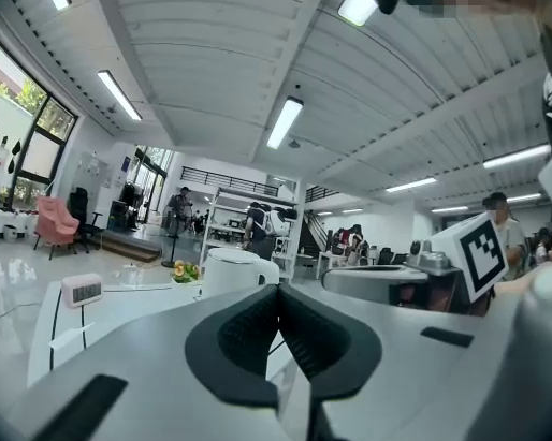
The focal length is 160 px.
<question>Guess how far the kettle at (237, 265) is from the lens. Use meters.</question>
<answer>From where the picture was taken, the kettle at (237, 265) is about 0.353 m away.</answer>
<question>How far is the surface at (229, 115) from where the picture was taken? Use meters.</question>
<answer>Measured from the camera, the surface at (229, 115) is 2.323 m away.</answer>
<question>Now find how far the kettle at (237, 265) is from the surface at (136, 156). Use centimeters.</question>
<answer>The distance separating the surface at (136, 156) and the kettle at (237, 265) is roughly 600.4 cm.</answer>
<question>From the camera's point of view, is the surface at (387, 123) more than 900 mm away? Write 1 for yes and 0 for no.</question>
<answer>1</answer>
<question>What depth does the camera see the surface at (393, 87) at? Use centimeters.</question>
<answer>The surface at (393, 87) lies at roughly 123.3 cm from the camera.</answer>
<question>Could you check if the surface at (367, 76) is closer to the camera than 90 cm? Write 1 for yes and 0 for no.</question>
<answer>0</answer>
